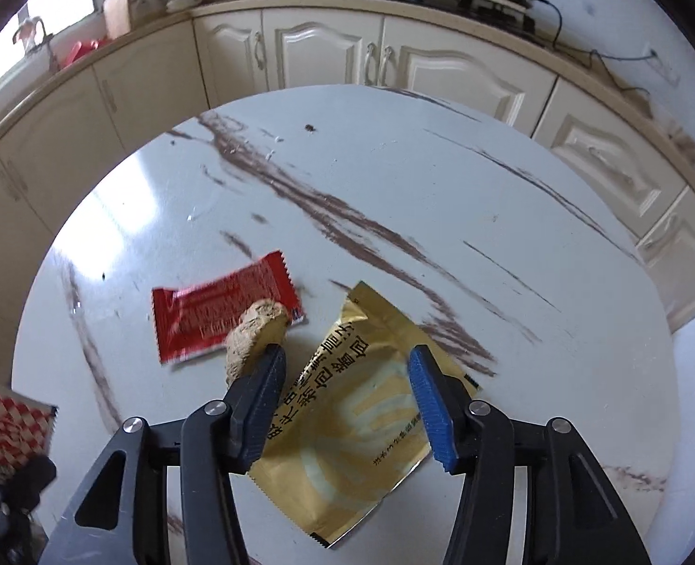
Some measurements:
Which is nearer to the camera, would you say: the surface at (134, 85) or the gold foil packet at pixel (348, 427)? The closer one is the gold foil packet at pixel (348, 427).
Which is nearer to the camera, would you say: the red sachet at pixel (215, 314) or the surface at (534, 83)? The closer one is the red sachet at pixel (215, 314).
Which is nearer to the camera, would you say: the brown food chunk at pixel (253, 336) or the surface at (175, 173)? The closer one is the brown food chunk at pixel (253, 336).
Which is nearer to the camera, would you say: the surface at (290, 507) or the surface at (508, 244)? The closer one is the surface at (290, 507).
Which is nearer to the camera, would you say: the surface at (479, 386) or the surface at (552, 205)? The closer one is the surface at (479, 386).
What's the as-the-crow-flies distance from the surface at (534, 83) to the brown food chunk at pixel (253, 336)? That's roughly 695 millimeters.
Estimate, in the real 3D scene, the distance from the gold foil packet at pixel (348, 427) to the red sachet at pixel (215, 314). It's about 84 millimeters.
